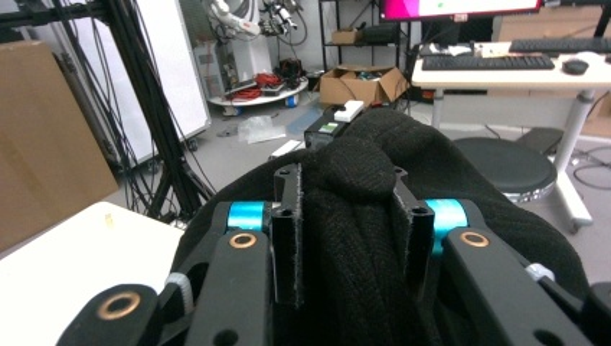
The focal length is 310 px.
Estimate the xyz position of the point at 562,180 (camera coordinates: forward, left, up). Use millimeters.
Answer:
(1448, -1200, -39)

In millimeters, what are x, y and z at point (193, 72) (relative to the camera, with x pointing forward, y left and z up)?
(2178, 776, 695)

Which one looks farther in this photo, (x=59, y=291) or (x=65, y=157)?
(x=65, y=157)

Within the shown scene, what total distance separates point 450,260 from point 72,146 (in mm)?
2076

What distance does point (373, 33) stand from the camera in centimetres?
264.0

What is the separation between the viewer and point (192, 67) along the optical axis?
2.153 metres

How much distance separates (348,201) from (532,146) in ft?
6.750

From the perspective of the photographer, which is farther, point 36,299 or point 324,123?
point 324,123

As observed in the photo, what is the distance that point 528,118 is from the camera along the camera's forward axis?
1447 millimetres

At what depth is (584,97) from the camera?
1284 mm

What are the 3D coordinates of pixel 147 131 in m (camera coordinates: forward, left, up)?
(1.895, 0.955, 0.247)

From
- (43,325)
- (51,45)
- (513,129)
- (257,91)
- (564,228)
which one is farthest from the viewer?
(257,91)

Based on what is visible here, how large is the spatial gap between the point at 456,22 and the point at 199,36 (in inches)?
86.24

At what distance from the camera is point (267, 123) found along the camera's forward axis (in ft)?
8.432

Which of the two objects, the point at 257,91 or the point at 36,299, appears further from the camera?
the point at 257,91

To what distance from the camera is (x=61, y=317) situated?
42.4cm

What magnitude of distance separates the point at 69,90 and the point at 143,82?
0.730 m

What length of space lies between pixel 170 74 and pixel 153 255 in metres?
1.821

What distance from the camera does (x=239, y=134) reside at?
2.490 m

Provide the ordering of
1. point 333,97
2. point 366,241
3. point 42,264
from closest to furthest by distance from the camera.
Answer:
1. point 366,241
2. point 42,264
3. point 333,97

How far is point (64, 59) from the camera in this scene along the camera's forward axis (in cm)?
159.9

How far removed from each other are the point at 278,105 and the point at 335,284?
2.944 meters

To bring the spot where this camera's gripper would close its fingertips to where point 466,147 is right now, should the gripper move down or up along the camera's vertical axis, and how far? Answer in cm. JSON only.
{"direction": "up", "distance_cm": 8.3}

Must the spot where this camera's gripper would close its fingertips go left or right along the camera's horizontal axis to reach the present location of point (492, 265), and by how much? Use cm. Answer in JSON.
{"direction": "right", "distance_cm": 2.8}

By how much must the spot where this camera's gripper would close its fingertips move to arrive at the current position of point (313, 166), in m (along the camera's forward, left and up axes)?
(0.002, 0.006, 0.009)

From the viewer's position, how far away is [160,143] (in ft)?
4.435

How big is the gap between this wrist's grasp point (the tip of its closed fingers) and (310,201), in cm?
1.8
